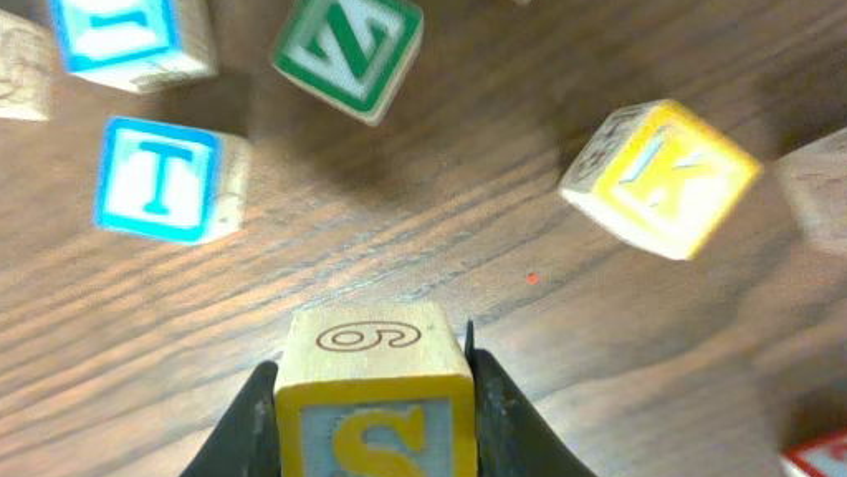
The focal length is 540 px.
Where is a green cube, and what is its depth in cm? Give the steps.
Pixel: (351, 38)
Opposite edges: (292, 11), (406, 72)
Span in the image = √((406 - 292)² + (72 - 11)²) = 129 px
Physical span ≈ 3.3 cm
Distance = focal length · physical span / span in the image = 540 · 3.3 / 129 = 13.8 cm
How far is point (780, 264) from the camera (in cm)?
16.3
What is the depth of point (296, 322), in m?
0.101
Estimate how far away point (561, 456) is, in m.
0.062
